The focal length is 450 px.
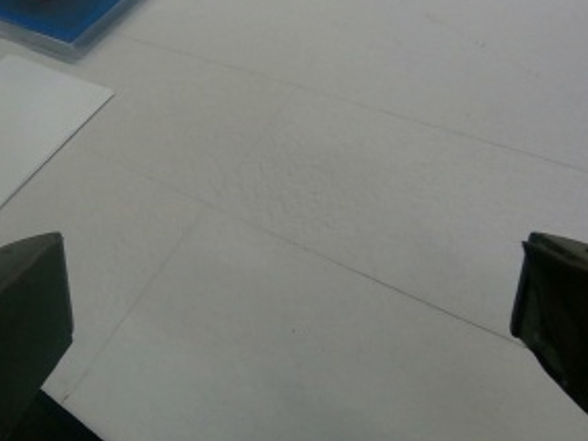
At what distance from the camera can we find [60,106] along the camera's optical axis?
267 millimetres

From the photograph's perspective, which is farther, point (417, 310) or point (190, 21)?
point (190, 21)

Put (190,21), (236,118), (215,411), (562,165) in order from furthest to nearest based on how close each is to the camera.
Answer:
(190,21) > (236,118) > (562,165) > (215,411)

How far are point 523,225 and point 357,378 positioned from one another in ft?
0.323

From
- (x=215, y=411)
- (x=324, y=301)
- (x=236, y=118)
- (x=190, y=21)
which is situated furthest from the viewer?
(x=190, y=21)

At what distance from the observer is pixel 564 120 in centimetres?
23.3

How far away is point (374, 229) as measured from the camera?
0.677ft

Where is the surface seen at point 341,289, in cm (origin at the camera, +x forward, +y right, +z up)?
(19.2, 1.9, -2.9)

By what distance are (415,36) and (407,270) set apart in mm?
156

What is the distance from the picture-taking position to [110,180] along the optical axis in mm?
233

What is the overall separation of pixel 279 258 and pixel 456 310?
0.246ft

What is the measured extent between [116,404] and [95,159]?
135mm

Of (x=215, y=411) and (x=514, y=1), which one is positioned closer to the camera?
(x=215, y=411)

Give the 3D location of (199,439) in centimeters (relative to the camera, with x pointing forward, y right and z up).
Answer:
(16.4, -3.5, -8.2)

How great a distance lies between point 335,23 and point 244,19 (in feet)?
0.201

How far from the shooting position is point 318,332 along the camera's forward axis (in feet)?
0.600

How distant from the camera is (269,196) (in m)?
0.220

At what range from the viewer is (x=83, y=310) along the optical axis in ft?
0.637

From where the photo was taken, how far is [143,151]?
0.794 ft

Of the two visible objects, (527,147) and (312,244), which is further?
(527,147)

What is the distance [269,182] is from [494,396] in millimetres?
130

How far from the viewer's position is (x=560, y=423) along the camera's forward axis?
0.161 meters

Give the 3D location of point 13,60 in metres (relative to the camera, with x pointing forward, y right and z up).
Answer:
(0.298, -0.199, 0.114)
